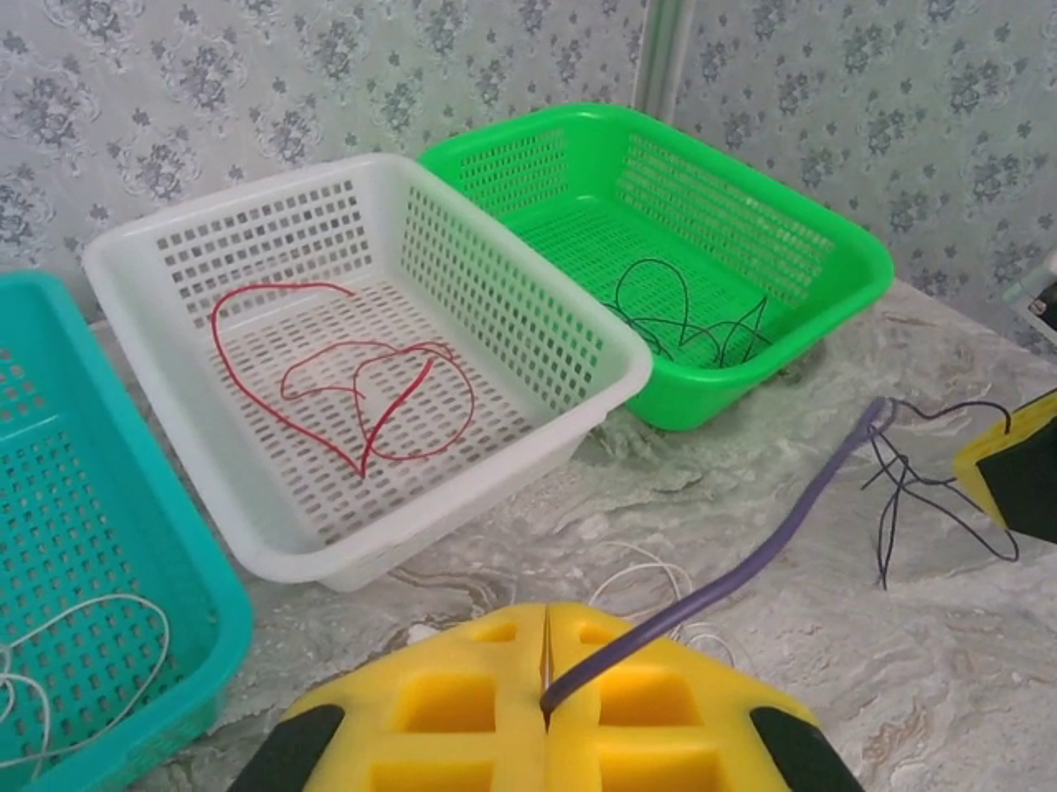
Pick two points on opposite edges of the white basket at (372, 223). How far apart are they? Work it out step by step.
Physical size ≈ 26.3 cm
Edges: (173, 443), (527, 246)
Size in pixels = √((527 - 173)² + (443 - 246)²) = 405 px
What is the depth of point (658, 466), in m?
0.48
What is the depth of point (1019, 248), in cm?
62.0
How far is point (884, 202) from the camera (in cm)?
70.2
